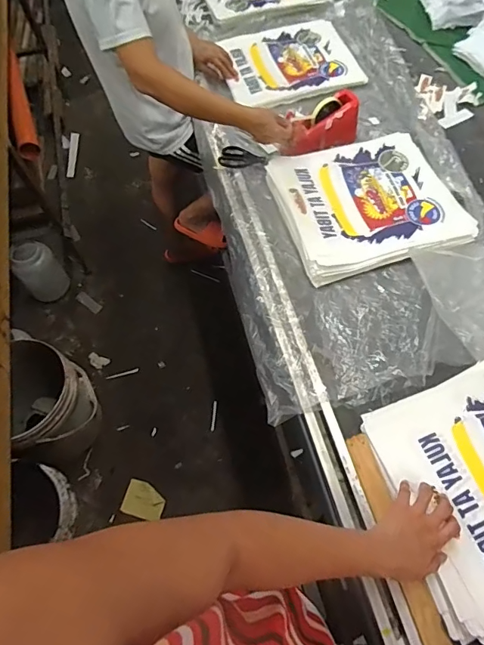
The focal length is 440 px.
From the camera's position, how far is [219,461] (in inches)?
60.51

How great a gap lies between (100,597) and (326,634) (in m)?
0.49

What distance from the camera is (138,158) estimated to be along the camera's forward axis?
2296mm

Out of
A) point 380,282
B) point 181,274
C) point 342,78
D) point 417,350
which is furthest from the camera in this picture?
point 181,274

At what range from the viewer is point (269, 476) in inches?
57.86

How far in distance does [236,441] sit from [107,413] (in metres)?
0.50

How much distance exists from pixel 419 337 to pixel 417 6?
1.26m

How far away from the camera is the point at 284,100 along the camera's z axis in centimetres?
120.8

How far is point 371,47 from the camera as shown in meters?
1.25

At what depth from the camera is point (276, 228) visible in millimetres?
989

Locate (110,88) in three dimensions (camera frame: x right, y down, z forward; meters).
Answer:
(-0.327, -0.590, 1.117)

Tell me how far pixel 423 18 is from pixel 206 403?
1517 mm

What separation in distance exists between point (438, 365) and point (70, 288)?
1.58m

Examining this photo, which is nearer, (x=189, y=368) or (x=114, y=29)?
(x=114, y=29)

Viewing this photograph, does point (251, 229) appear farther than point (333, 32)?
No

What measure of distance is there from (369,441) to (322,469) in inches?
3.66

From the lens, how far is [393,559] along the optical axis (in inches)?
22.54

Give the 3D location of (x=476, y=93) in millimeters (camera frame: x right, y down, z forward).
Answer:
(652, -638, 1157)

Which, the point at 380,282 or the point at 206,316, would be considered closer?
the point at 380,282

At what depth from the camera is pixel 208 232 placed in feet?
5.59

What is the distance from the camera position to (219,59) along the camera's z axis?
1.24 metres

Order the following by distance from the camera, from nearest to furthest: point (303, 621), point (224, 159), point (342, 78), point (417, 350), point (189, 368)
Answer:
1. point (303, 621)
2. point (417, 350)
3. point (224, 159)
4. point (342, 78)
5. point (189, 368)

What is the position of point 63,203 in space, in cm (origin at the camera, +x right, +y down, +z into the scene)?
(-69.7, -47.2, 177.7)
